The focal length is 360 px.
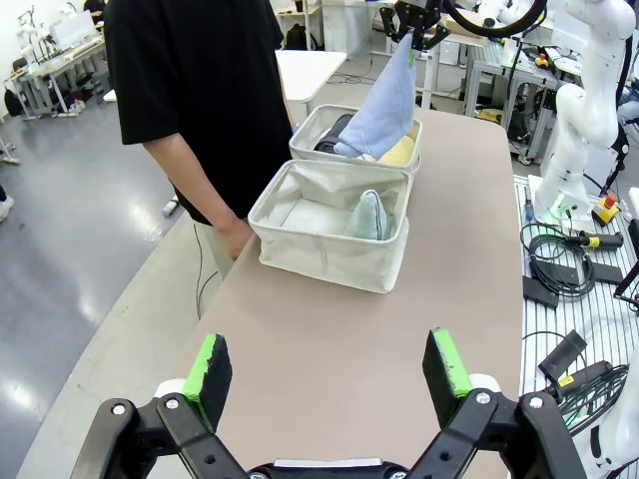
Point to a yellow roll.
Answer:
[401, 152]

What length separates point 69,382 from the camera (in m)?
1.431

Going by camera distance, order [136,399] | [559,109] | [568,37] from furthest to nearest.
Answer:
1. [568,37]
2. [136,399]
3. [559,109]

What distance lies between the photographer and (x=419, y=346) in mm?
601

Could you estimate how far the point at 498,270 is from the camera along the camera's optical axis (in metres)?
0.695

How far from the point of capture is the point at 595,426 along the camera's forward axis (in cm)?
43.1

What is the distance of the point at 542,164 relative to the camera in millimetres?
2279

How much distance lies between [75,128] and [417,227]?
414.0cm

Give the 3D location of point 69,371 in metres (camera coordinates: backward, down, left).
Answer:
(-1.478, 0.661, 1.283)

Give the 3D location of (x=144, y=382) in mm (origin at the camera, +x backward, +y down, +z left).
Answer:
(-1447, 637, 796)

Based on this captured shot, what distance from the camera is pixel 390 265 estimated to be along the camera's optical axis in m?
0.672

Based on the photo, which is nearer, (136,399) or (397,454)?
(397,454)

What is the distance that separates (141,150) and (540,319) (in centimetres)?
307.8

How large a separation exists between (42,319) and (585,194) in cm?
268.3

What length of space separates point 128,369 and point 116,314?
35.3 cm

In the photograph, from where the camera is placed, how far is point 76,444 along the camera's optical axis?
1217 millimetres

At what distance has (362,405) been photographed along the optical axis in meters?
0.537

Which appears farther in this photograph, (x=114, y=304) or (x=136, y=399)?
(x=114, y=304)
